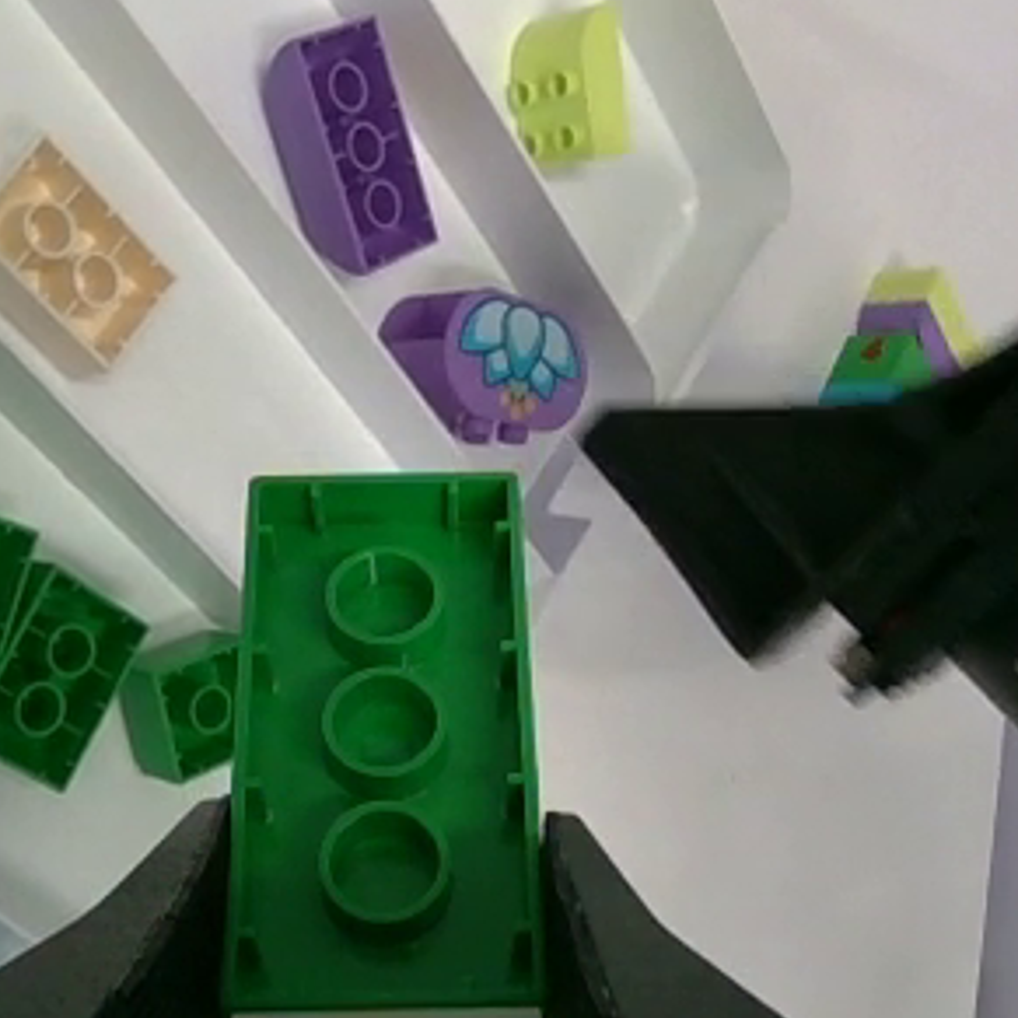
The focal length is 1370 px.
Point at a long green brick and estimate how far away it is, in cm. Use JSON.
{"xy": [390, 781], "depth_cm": 13.8}
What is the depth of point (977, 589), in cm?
30.7
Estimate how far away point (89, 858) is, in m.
0.369
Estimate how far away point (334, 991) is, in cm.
12.6
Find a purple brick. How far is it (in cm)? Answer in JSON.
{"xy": [334, 106], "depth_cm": 37.2}
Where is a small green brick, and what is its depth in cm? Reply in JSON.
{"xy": [29, 708], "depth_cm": 33.5}
